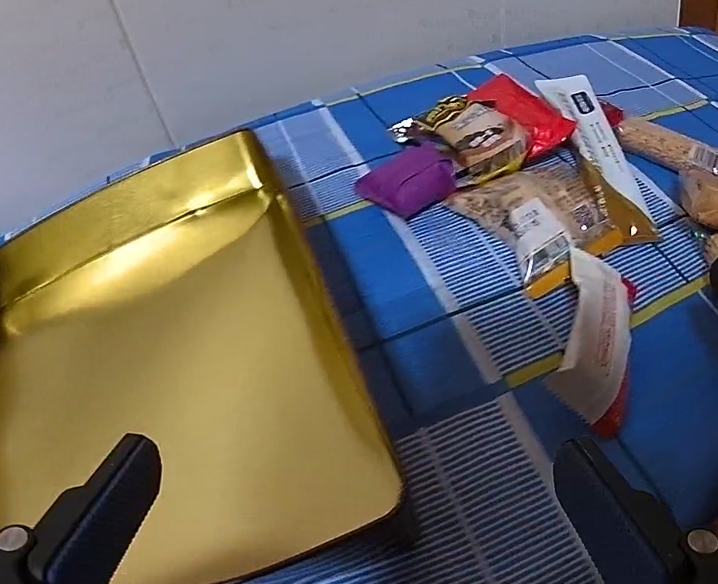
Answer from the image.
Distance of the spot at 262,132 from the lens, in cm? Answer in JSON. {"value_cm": 40.0}
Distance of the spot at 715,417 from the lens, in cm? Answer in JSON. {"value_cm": 16.7}
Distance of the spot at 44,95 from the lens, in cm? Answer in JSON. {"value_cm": 35.9}
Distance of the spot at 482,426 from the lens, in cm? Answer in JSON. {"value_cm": 19.4}
